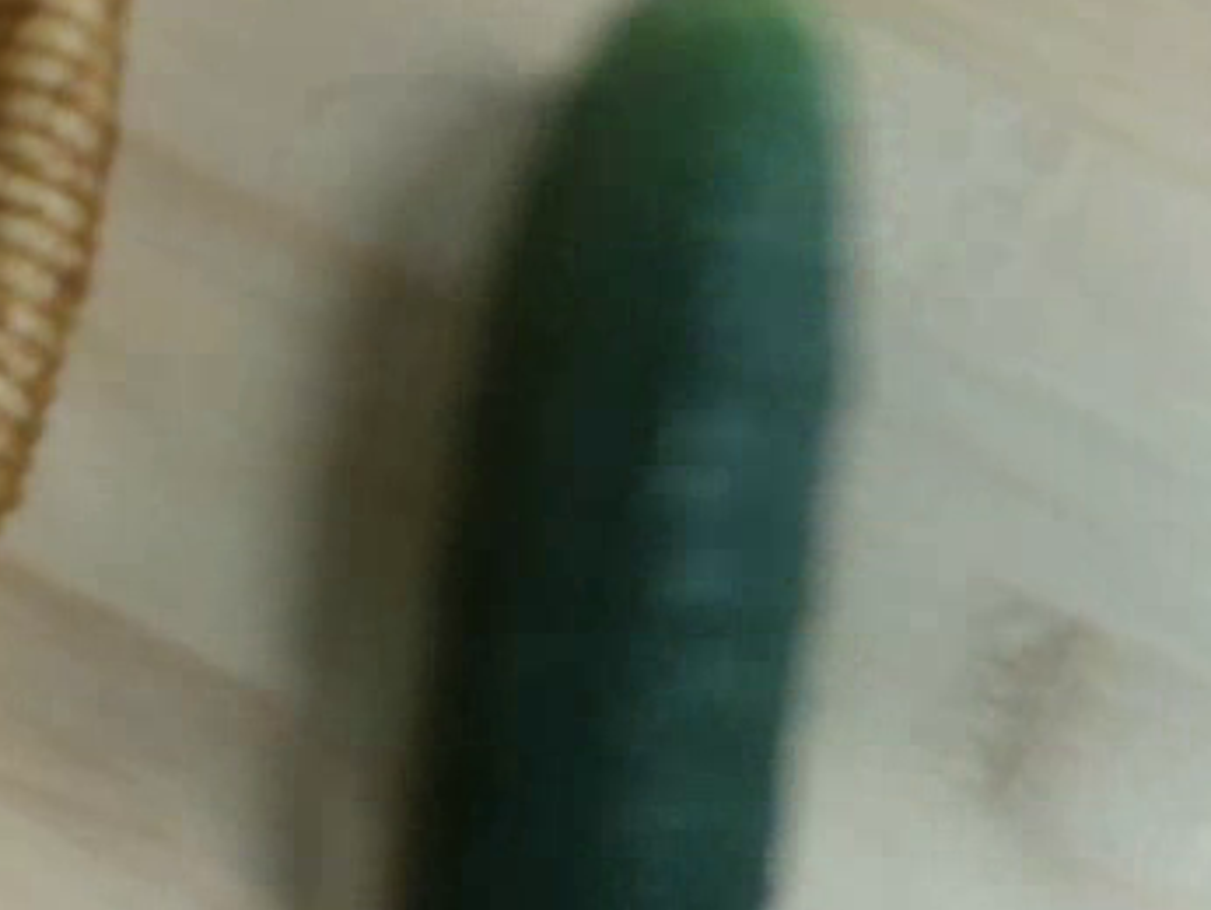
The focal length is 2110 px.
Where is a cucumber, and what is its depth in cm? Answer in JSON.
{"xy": [628, 593], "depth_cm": 21.6}
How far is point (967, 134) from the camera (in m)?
0.241
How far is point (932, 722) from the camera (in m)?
0.239
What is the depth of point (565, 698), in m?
0.218
